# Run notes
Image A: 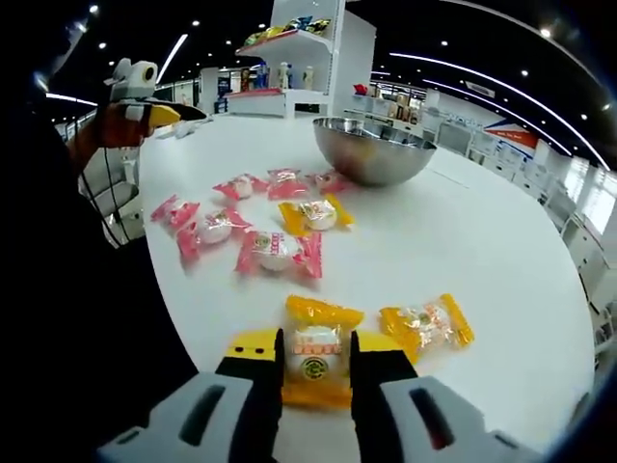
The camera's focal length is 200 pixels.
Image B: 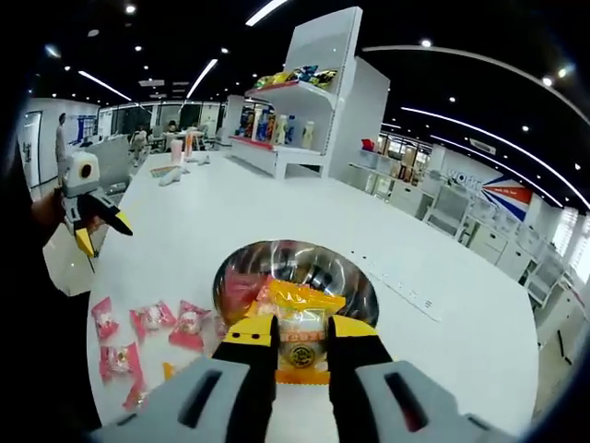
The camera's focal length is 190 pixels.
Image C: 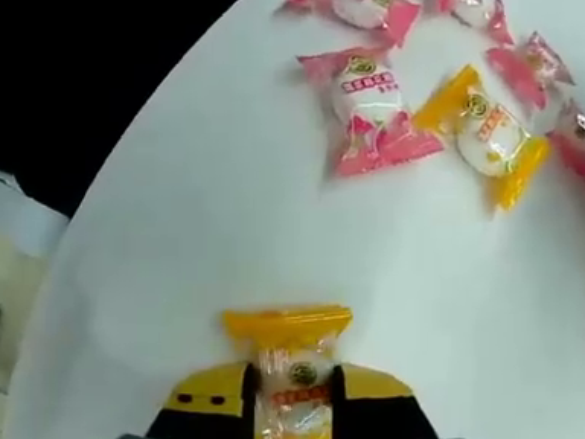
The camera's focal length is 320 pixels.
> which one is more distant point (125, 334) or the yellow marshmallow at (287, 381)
point (125, 334)
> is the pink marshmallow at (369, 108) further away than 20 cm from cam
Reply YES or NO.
NO
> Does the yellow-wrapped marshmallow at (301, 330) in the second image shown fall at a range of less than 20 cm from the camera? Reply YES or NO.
YES
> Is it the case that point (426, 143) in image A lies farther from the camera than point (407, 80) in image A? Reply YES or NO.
NO
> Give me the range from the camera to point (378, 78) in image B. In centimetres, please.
255.1 cm
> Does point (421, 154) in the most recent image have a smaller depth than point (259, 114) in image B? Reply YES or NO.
YES
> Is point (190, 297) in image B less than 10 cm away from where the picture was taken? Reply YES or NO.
NO
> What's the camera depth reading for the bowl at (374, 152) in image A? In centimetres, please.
22.3 cm
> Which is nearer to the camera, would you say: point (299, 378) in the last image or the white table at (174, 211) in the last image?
point (299, 378) in the last image
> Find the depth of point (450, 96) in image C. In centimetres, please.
14.5 cm
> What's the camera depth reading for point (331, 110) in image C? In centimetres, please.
15.2 cm
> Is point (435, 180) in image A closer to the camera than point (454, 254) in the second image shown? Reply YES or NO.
YES
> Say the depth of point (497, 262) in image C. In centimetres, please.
13.6 cm
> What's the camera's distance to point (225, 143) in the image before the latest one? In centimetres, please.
664.9 cm
